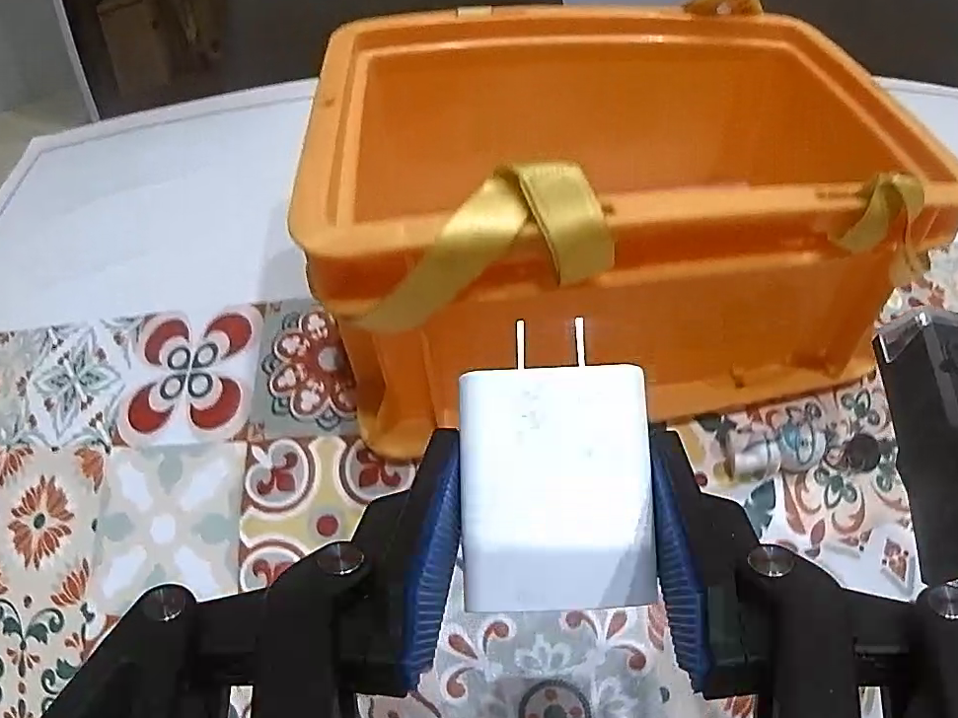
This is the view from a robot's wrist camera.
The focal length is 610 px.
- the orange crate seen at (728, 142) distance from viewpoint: 39.6 centimeters
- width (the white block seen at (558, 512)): 3.4 centimeters
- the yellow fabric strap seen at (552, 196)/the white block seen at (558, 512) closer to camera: the white block
